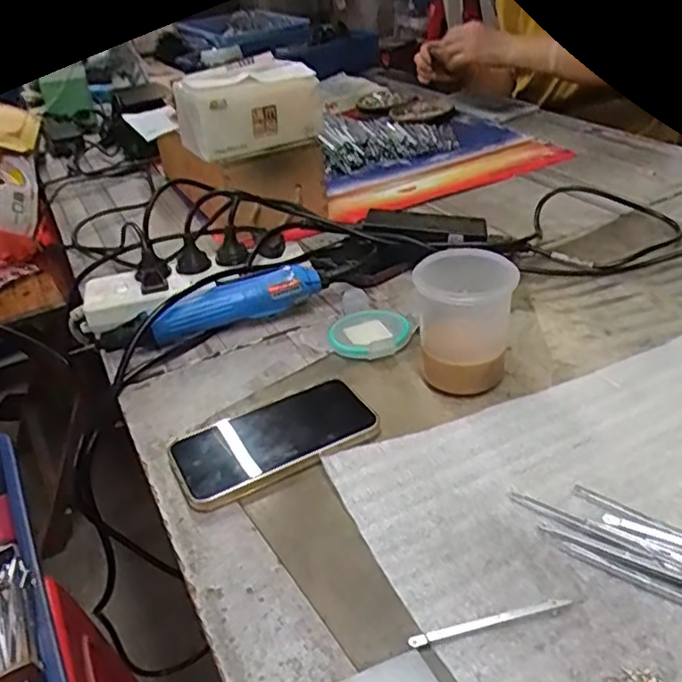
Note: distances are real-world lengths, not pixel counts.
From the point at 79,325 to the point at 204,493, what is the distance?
0.886ft

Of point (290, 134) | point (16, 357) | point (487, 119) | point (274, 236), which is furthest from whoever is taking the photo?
point (16, 357)

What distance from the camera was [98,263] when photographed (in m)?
0.681

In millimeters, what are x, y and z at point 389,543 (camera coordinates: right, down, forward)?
(30, 123, 398)

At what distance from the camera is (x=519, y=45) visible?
3.144ft

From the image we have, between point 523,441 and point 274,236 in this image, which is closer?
point 523,441

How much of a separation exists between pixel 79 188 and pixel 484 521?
0.715m

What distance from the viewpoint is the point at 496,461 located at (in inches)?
17.41

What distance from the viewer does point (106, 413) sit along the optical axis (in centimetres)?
54.0

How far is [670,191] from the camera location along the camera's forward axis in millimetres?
753

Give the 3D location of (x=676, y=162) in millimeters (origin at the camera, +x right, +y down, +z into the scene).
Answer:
(415, -220, 806)

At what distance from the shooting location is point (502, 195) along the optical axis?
80.9 cm

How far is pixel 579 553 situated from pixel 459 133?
727 millimetres

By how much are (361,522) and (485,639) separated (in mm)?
102

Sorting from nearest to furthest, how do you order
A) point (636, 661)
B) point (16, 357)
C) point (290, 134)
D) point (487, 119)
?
point (636, 661), point (290, 134), point (487, 119), point (16, 357)

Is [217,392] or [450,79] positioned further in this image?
[450,79]

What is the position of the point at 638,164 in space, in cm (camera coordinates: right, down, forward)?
(37.5, -22.2, 82.0)

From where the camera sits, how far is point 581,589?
36.2 centimetres

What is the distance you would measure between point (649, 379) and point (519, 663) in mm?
259

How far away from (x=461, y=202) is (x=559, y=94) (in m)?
0.459

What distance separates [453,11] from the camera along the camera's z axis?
221.6 centimetres

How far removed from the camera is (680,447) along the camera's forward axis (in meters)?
0.440

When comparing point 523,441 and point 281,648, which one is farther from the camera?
point 523,441
